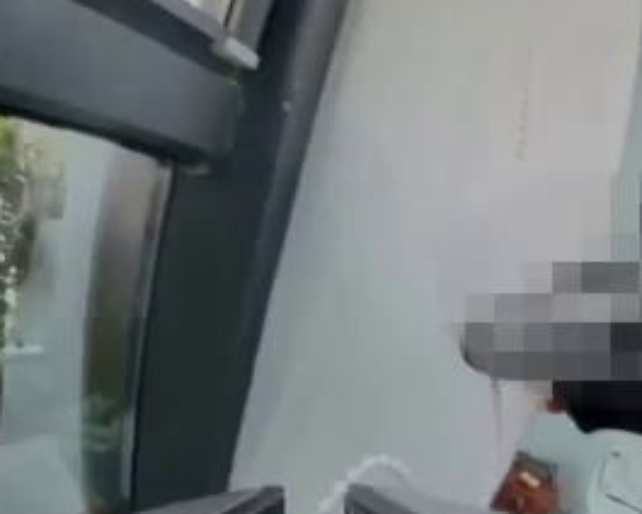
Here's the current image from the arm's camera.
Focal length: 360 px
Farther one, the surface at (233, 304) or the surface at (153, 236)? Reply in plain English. Of the surface at (233, 304) and the surface at (153, 236), the one sitting further away is the surface at (153, 236).
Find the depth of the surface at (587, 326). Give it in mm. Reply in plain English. The distance from the camera to the surface at (587, 326) is 111 millimeters.
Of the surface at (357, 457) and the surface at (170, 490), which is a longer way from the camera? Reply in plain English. Comparing the surface at (357, 457) with the surface at (170, 490), the object at greater depth is the surface at (170, 490).
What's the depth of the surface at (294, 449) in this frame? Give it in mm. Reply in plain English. The z-distance from the camera to the surface at (294, 449) is 306 millimeters.
